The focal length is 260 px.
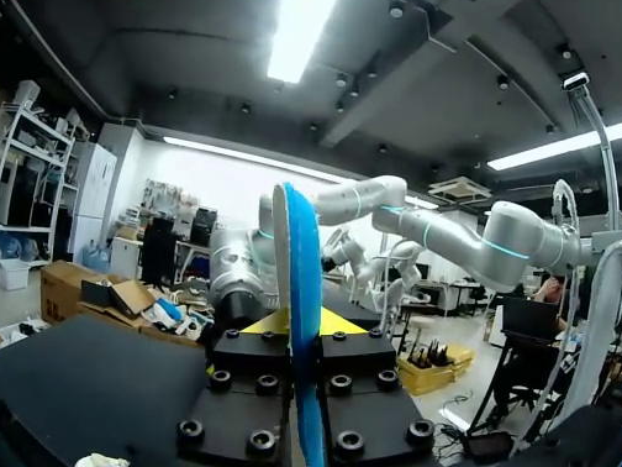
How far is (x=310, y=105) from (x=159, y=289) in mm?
3681

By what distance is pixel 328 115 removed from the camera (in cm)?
412.2

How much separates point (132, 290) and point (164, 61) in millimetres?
3591

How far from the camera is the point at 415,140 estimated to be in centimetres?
433.8

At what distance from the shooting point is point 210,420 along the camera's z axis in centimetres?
5.2

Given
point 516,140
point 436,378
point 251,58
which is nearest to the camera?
point 436,378

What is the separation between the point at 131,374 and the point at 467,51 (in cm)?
345.8

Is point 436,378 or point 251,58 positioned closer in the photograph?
point 436,378

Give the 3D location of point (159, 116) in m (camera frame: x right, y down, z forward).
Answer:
(-2.854, -2.148, 3.955)

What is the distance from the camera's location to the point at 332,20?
205.4 cm

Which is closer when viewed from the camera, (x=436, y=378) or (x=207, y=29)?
(x=436, y=378)

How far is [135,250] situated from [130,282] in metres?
2.41

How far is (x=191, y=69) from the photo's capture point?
10.336 feet

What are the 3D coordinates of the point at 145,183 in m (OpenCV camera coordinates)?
(-3.258, -0.926, 4.312)

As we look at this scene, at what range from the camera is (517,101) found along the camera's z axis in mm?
2356

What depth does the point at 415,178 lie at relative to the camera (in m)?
5.12

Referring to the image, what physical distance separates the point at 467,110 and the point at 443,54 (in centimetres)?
166.1

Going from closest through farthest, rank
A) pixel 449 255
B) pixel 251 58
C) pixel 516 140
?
pixel 449 255 → pixel 251 58 → pixel 516 140

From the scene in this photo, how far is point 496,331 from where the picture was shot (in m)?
3.03

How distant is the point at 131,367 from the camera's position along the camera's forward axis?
1.358 ft

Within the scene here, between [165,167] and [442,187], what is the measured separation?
17.843 ft

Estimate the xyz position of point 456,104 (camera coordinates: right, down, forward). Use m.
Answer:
(2.097, -1.798, 2.981)

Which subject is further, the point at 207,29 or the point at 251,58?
the point at 251,58
